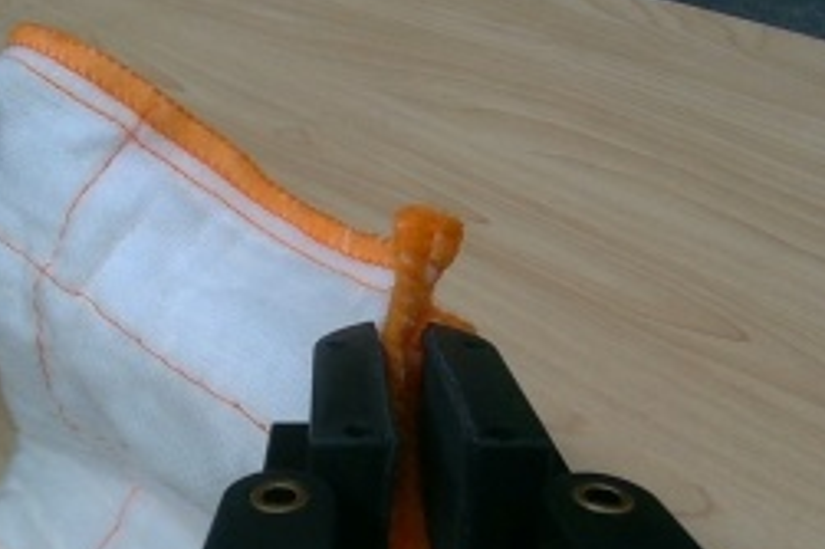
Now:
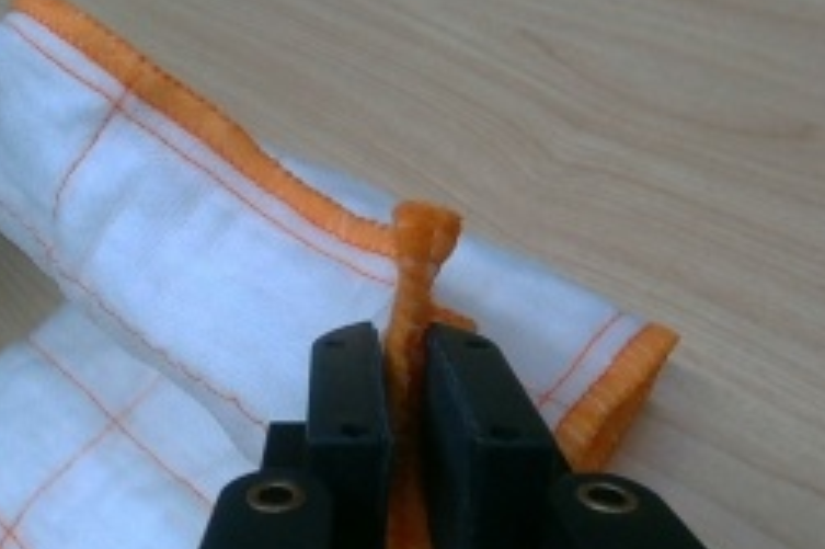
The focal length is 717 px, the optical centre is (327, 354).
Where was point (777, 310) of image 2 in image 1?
out of view
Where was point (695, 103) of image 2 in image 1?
hidden
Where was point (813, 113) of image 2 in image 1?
[581, 404]
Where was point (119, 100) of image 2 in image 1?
moved
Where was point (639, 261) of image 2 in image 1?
out of view
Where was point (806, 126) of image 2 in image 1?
[574, 419]
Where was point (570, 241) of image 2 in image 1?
hidden
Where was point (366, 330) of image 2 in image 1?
moved
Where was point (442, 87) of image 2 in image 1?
hidden
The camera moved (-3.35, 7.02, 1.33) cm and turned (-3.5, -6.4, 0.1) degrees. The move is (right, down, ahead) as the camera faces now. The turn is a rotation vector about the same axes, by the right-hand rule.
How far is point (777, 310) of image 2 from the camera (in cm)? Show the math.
In image 1: out of view, so can't triangulate
Estimated depth: about 16.7 cm
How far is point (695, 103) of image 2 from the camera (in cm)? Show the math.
In image 1: hidden, so can't triangulate
Estimated depth: about 21.1 cm
